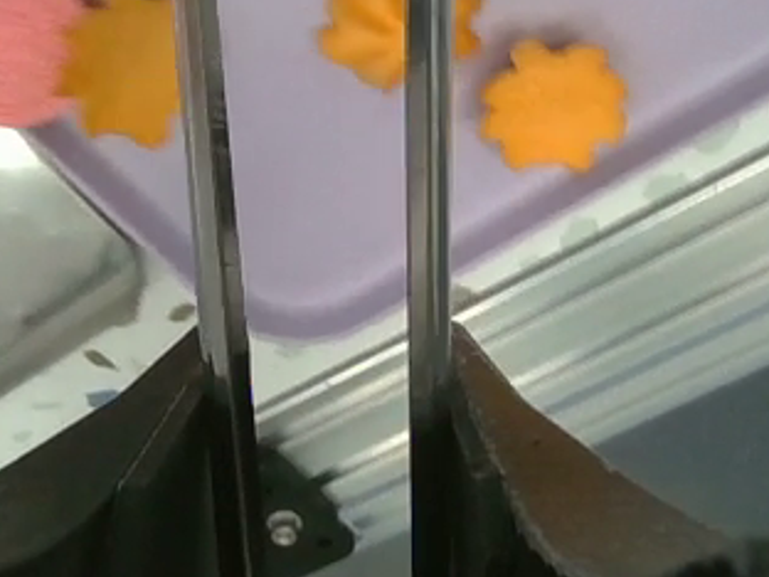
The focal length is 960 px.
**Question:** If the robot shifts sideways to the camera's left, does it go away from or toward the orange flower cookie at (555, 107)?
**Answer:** Away from.

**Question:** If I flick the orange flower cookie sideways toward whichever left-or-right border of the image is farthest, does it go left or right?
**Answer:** Left.

